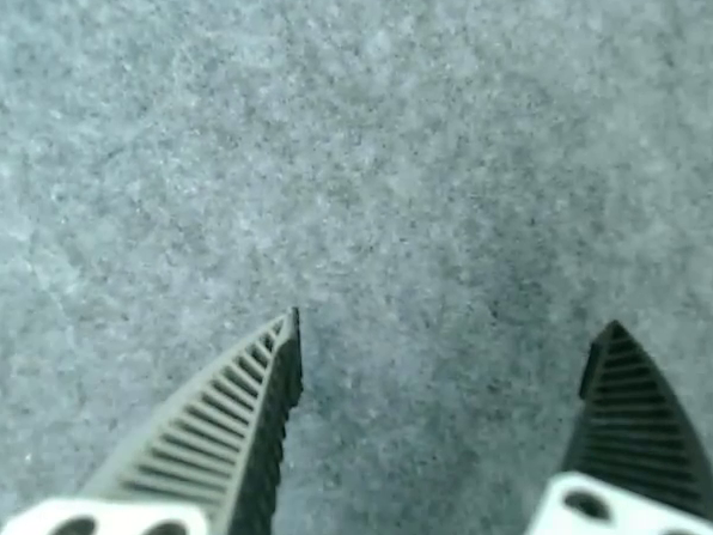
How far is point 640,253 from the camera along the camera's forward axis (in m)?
0.157

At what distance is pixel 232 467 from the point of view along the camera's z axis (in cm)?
8.7

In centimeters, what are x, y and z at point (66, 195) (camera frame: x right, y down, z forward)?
(-7.0, -1.7, 13.1)

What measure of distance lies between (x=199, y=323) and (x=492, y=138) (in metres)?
0.092

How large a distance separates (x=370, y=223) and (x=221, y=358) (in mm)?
55

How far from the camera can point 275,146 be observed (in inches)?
5.45

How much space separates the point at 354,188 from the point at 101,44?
7.0 cm

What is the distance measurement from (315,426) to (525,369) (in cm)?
6.1

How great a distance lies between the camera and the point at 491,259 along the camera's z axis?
0.150 meters

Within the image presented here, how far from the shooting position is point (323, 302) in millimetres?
143

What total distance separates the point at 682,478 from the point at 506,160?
91mm

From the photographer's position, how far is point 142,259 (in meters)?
0.135

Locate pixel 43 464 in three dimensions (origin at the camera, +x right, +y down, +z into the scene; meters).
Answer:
(-0.077, 0.049, 0.135)

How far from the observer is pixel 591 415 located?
3.77 inches

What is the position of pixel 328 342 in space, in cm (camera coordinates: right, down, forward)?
(-0.7, 2.0, 14.4)

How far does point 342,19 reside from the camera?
13.8 cm

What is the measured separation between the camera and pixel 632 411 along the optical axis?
96 millimetres

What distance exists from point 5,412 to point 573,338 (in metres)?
0.149
